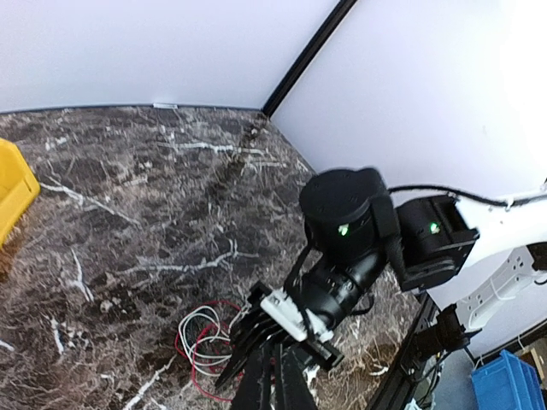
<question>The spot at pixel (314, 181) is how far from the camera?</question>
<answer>239 mm.</answer>
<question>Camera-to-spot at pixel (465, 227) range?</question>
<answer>229 mm.</answer>
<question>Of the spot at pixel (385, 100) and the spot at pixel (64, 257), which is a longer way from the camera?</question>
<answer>The spot at pixel (385, 100).</answer>
